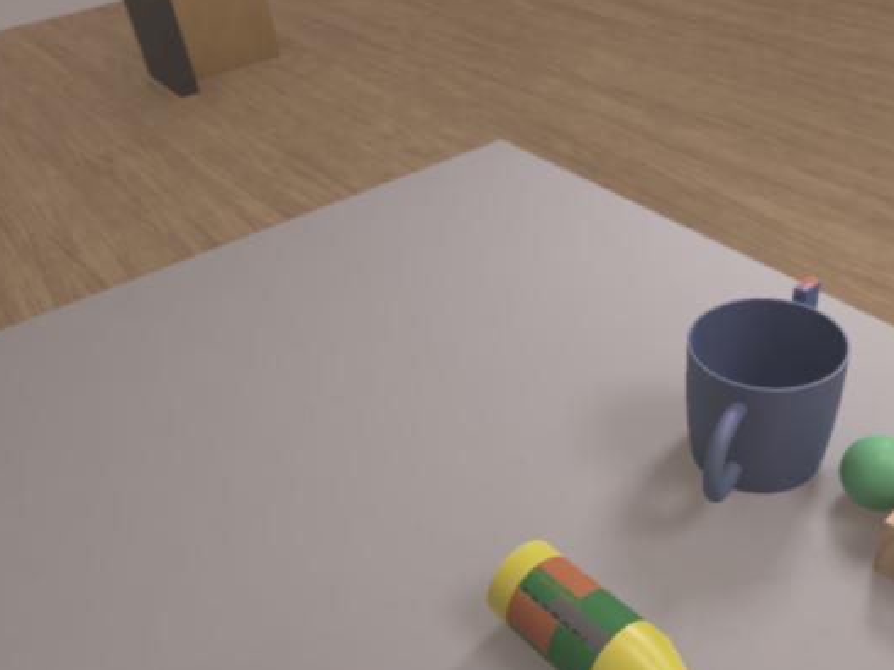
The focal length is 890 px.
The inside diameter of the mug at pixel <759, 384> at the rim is 0.086 m.
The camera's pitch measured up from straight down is 56°.
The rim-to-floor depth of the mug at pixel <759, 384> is 0.076 m.
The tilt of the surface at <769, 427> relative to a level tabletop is 89°.
